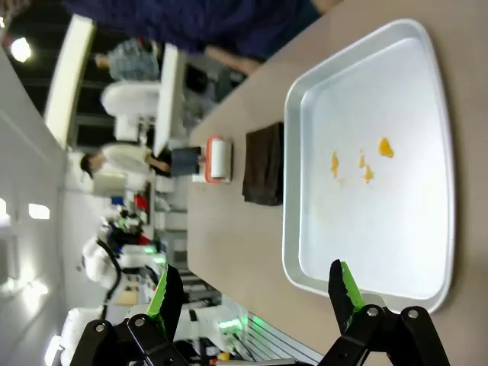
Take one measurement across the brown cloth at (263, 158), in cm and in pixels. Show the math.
True size ~ 16.7 cm
Edge pixels: (262, 204), (264, 128)
Apparent size = sqrt((264 - 262)**2 + (204 - 128)**2) = 76 px
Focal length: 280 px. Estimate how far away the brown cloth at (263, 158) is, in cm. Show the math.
Distance = focal length * true size / apparent size = 280 * 16.7 / 76 = 61.5 cm
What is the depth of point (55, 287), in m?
3.909
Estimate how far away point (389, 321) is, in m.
0.087
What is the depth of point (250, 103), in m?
0.696
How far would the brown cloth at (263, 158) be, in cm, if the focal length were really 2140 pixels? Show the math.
Distance = focal length * true size / apparent size = 2140 * 16.7 / 76 = 470.2 cm
